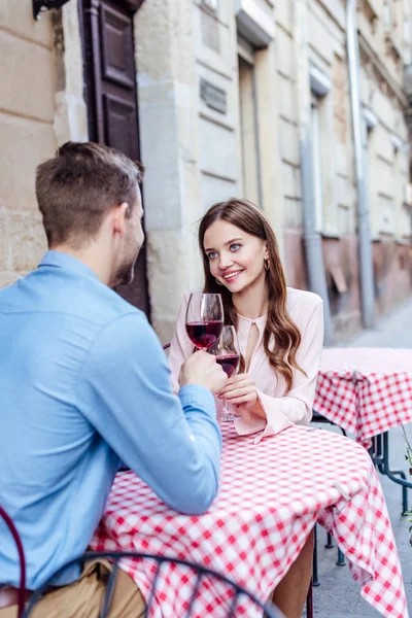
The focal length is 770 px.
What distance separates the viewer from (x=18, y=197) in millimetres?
3795

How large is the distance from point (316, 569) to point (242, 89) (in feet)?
19.2

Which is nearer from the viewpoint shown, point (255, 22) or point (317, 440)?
point (317, 440)

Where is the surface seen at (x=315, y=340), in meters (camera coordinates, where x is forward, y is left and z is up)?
(2.69, -0.39, -0.11)

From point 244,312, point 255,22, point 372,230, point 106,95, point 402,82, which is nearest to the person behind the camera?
point 244,312

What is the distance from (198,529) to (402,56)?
17.2m

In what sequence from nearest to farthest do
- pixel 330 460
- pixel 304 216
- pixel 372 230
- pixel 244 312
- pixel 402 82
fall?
pixel 330 460 < pixel 244 312 < pixel 304 216 < pixel 372 230 < pixel 402 82

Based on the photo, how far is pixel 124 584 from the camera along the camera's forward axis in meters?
1.54

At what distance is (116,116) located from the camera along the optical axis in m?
5.26

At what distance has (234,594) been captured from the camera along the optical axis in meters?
1.46

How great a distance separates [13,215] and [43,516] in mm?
2515

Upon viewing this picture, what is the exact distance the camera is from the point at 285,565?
1.64 m

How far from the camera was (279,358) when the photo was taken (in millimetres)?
2637

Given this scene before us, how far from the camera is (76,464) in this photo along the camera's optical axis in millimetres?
1505

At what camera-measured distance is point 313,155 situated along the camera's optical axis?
10.3 m

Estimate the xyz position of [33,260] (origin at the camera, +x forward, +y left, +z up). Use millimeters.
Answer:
(3885, 876, 248)

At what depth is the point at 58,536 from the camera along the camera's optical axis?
148 cm

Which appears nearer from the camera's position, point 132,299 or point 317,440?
point 317,440

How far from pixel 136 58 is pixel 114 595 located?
4.69m

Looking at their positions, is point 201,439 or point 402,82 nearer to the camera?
point 201,439

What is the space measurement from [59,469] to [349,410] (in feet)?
6.69

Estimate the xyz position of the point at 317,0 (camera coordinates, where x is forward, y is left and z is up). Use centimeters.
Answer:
(988, -144, 398)

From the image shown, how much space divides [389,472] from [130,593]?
2329mm
